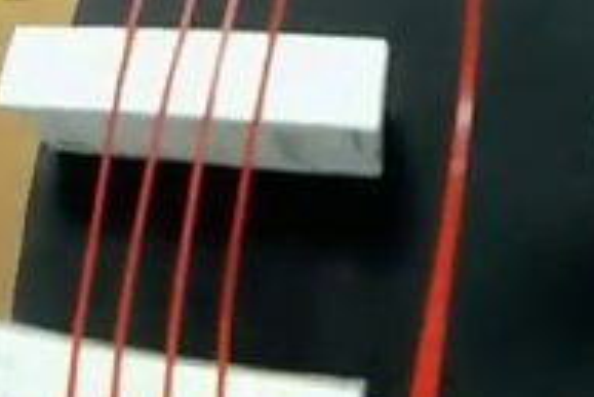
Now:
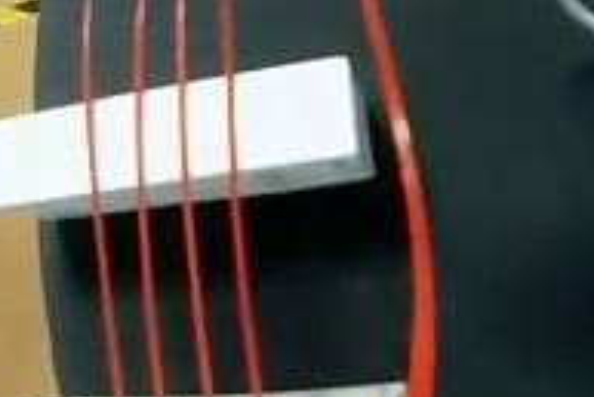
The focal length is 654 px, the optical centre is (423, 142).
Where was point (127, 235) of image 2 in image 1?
[130, 180]
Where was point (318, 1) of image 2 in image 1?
[364, 8]
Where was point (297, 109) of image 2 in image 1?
[330, 80]
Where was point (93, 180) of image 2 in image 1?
[119, 100]
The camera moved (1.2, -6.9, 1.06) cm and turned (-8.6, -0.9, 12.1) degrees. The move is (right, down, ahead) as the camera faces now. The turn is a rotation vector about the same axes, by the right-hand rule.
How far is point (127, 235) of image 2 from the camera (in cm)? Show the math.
Match in image 1: (130, 180)
Lens distortion: too large to triangulate
Estimated depth ≈ 49.1 cm
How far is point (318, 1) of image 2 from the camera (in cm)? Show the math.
Match in image 1: (364, 8)
Lens distortion: small
Without the rotation = (364, 8) rotated by (8.6, 0.9, -12.1) degrees = (334, -82)
Shift in y = -82 - 1 = -83 px
Pixels from centre = -82 - 142 = -224 px
Depth = (focal length * move down - pixels from centre * move ahead) / shift = (654 * (-6.9) - (-224) * 1.06) / (-83) = (-4512.6 - (-237.44)) / (-83) = -4275.16 / (-83) = 51.5 cm
